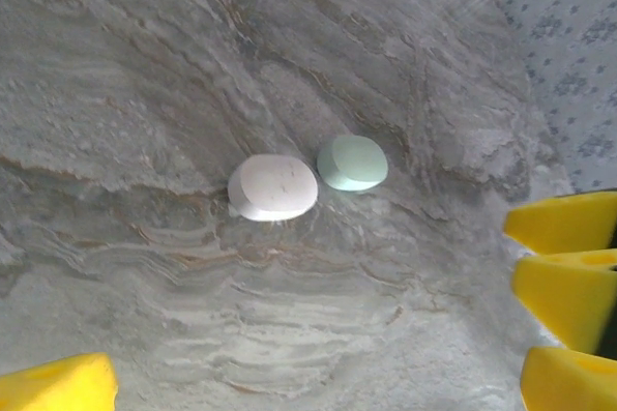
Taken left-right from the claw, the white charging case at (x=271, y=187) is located 0.027 meters to the left.
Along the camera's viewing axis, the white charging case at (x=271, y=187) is 0.254 meters out.
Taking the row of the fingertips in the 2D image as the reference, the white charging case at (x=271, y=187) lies above it.
